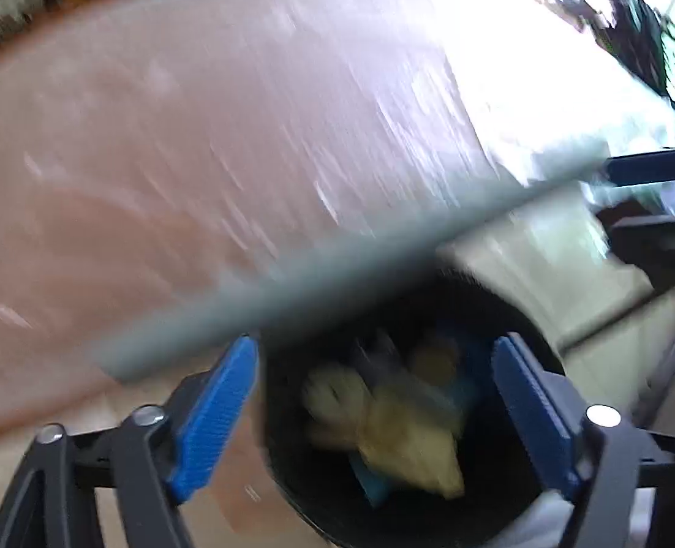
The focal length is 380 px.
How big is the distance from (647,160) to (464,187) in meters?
0.12

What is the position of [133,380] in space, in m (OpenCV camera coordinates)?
(-0.077, 0.041, 0.123)

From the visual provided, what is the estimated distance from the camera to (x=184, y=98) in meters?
0.21

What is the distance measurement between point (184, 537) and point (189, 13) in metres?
0.39

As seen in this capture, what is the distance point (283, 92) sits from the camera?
0.718 feet

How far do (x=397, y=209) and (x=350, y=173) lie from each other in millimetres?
32

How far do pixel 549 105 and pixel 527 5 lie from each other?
26.0cm

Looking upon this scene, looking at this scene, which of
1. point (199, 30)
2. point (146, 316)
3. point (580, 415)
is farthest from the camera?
point (199, 30)

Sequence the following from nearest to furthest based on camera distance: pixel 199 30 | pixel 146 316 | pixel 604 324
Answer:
pixel 146 316 → pixel 199 30 → pixel 604 324

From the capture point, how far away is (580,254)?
1087 mm

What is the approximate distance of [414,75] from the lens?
9.27 inches

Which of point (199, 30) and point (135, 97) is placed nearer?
point (135, 97)

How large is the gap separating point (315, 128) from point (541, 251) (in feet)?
3.64

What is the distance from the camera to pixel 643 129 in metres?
0.24

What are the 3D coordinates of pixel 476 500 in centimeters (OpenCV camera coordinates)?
(11.6, 20.2, 27.1)

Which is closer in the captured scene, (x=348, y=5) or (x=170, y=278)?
(x=170, y=278)

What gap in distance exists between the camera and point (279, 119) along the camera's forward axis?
205mm

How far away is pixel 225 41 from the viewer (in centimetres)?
25.1

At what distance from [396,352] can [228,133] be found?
26.6 centimetres

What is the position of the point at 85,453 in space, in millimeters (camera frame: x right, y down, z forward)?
(-59, 42, 65)

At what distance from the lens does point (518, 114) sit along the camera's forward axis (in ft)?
0.73

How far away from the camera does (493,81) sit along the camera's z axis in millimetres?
241

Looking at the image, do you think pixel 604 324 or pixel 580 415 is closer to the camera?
pixel 580 415
